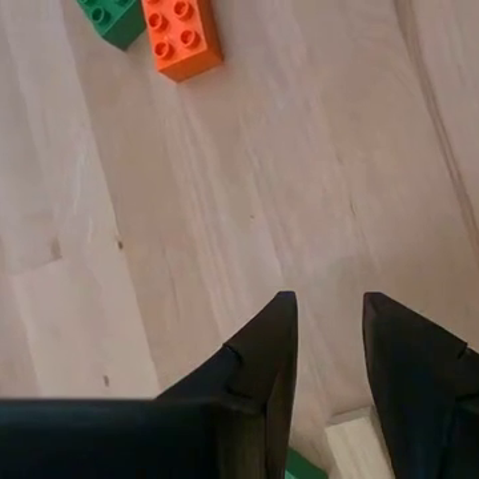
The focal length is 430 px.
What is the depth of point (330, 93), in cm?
22.0
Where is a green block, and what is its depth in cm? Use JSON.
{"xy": [117, 27], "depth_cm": 24.0}
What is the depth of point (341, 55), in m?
0.218
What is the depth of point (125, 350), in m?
0.260
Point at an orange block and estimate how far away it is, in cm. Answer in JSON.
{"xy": [197, 59], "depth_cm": 22.7}
